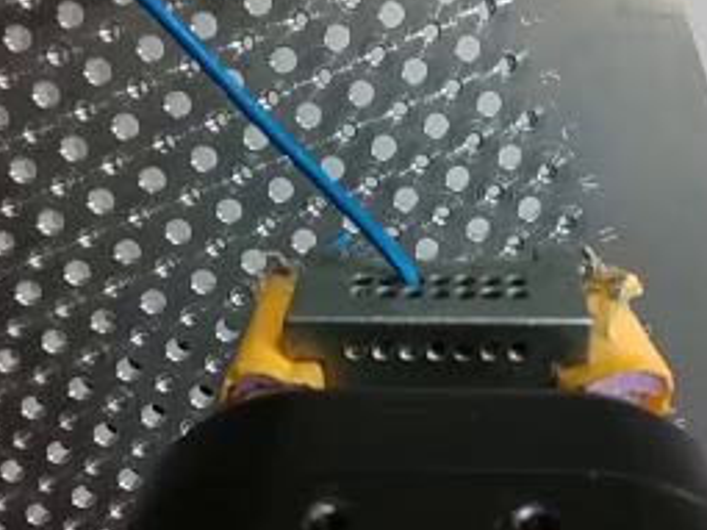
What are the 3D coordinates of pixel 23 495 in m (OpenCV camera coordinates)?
(-0.138, 0.097, 0.370)

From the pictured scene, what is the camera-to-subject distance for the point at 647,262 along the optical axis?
327 mm

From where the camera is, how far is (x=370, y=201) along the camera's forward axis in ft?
1.081

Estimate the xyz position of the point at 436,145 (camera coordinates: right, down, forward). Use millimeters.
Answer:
(32, -46, 322)

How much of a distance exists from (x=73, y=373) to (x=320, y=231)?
0.118m

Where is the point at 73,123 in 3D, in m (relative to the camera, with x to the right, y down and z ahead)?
(-0.106, -0.054, 0.333)

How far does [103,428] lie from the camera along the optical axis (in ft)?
1.180

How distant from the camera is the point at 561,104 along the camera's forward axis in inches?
12.37

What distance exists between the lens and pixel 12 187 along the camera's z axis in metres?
0.340

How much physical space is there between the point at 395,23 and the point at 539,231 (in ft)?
0.319

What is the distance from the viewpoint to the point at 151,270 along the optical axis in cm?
34.3

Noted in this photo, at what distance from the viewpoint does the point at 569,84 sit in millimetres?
312

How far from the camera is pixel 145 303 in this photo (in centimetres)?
34.6

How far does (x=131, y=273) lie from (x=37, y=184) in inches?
1.91

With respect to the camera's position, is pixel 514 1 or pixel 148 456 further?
pixel 148 456

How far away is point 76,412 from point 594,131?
9.41 inches

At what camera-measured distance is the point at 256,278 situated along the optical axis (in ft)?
1.114

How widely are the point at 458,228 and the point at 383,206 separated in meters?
0.031

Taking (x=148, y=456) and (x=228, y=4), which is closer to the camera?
(x=228, y=4)

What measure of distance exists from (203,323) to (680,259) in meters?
0.195

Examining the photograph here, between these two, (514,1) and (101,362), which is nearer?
(514,1)
